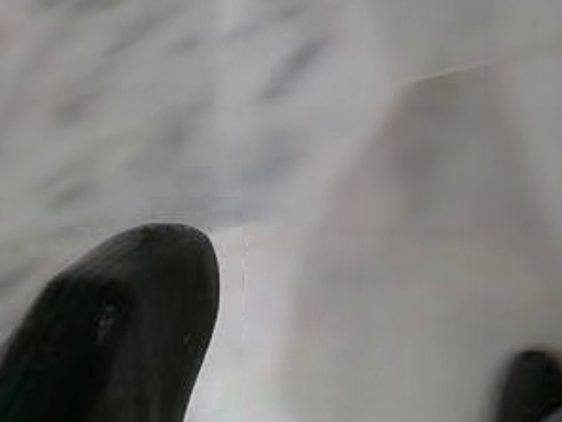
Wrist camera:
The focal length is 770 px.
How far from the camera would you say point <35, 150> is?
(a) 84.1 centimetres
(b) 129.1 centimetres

(a) 84.1 centimetres

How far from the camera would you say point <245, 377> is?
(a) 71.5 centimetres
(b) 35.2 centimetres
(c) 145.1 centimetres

(a) 71.5 centimetres

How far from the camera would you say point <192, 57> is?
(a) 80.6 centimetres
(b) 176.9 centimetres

(a) 80.6 centimetres

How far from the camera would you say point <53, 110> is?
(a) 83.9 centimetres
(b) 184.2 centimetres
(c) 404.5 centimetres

(a) 83.9 centimetres

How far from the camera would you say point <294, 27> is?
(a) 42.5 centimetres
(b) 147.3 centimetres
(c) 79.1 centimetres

(c) 79.1 centimetres

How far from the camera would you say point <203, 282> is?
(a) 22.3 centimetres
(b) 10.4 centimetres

(b) 10.4 centimetres

